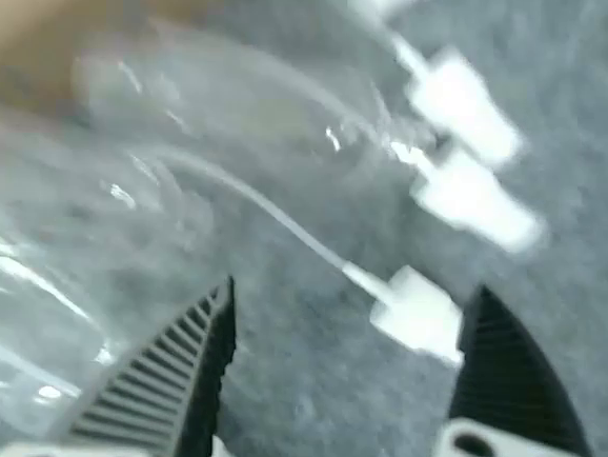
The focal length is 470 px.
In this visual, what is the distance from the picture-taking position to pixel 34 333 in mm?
170

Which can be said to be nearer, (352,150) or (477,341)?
(477,341)

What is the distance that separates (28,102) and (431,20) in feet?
0.498

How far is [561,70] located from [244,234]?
0.122 m

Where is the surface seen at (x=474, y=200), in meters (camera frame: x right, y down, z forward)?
(0.058, -0.009, 0.163)

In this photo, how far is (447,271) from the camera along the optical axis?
0.162m

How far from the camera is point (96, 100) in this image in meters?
0.177

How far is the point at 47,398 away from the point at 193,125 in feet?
0.365

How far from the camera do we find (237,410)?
16.2 cm

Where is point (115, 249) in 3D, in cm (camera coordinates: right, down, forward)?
(-6.9, 0.7, 17.1)

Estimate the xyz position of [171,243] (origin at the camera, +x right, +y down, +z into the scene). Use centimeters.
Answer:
(-4.7, 0.5, 16.9)

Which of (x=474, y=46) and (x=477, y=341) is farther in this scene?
(x=474, y=46)

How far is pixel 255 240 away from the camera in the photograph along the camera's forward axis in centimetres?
16.7

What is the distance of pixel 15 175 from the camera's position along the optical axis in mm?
176

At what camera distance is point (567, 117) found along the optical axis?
0.538 ft

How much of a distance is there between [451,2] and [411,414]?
14.3 cm

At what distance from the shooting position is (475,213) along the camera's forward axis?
16.3cm

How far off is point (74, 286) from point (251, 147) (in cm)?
8.2

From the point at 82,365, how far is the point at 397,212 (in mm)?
124

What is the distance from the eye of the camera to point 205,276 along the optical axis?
0.167 metres

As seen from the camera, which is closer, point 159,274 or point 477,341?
point 477,341
